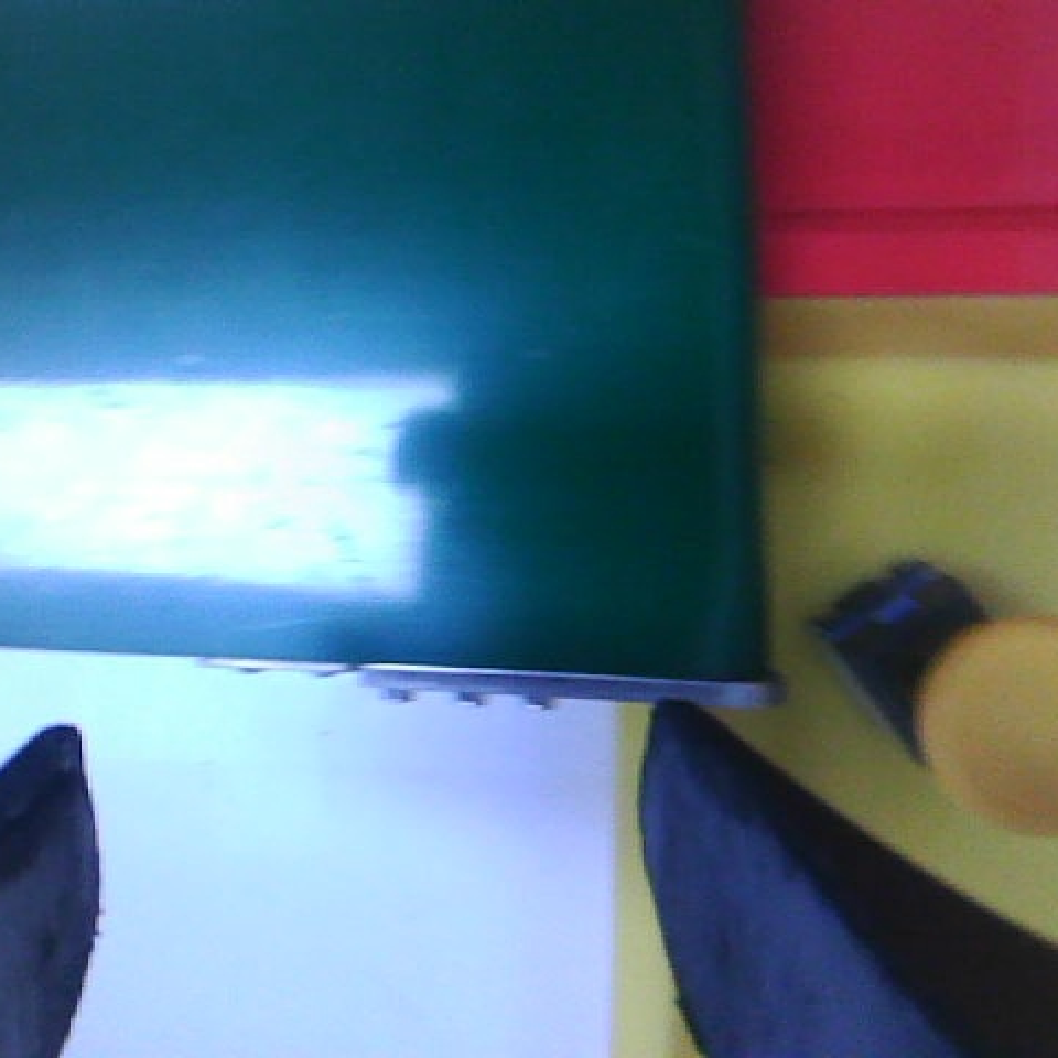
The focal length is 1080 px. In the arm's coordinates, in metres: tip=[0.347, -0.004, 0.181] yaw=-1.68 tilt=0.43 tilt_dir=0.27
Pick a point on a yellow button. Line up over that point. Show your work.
Yellow button: at (992, 704)
Going straight down, the gripper lands at: (455, 680)
Offset right in the picture ~ 0.095 m
Offset up in the picture ~ -0.005 m
Picture right, in the arm's axes = (cos(yaw), sin(yaw)) = (cos(-1.68), sin(-1.68)) = (-0.109, -0.994)
Picture up, in the arm's axes = (-sin(yaw), cos(yaw)) = (0.994, -0.109)
Move = offset right * picture right + offset up * picture up = 0.095 * (-0.109, -0.994) + (-0.005) * (0.994, -0.109) = (-0.015, -0.094) m
Target = tip + move = (0.347, -0.004) + (-0.015, -0.094) = (0.332, -0.098) m
Length of the move = sqrt((-0.015)**2 + (-0.094)**2) = 0.095 m
Lined up before the move (within 0.02 m)? 0.095 >= 0.02, so no
